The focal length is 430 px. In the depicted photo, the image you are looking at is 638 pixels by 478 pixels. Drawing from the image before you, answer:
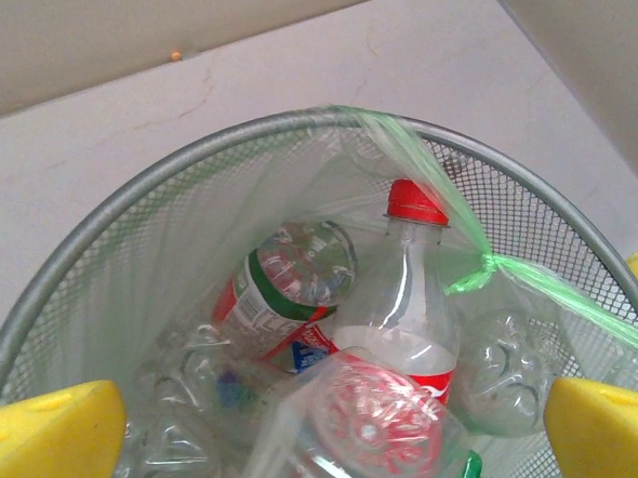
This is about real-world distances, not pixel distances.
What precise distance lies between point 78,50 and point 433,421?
48.3 cm

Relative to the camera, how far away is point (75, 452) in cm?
7.8

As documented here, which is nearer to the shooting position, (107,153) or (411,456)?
(411,456)

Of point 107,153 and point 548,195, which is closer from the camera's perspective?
point 548,195

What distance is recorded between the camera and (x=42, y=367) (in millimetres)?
143

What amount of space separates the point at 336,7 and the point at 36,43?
36.5 centimetres

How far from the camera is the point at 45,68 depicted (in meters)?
0.44

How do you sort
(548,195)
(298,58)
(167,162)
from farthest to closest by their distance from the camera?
1. (298,58)
2. (548,195)
3. (167,162)

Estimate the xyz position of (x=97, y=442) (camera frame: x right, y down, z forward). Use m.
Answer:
(-0.045, 0.041, 0.085)

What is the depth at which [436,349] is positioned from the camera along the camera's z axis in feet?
0.63

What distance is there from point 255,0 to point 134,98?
0.607 feet

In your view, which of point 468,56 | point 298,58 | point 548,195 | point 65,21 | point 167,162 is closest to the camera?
point 167,162

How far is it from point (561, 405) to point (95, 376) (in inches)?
6.57

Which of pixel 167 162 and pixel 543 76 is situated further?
pixel 543 76

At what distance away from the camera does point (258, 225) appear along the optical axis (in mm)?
211

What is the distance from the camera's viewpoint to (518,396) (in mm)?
198

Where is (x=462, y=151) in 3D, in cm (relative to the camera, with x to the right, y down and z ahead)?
(6.4, -3.9, 18.7)

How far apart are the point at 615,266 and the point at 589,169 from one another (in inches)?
18.28

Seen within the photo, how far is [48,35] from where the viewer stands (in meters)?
0.41

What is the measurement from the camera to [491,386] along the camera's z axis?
0.661ft

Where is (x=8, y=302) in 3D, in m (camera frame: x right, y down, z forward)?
(-0.280, 0.057, 0.383)

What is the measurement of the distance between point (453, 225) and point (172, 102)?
1.280 ft

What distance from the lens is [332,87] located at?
528 mm
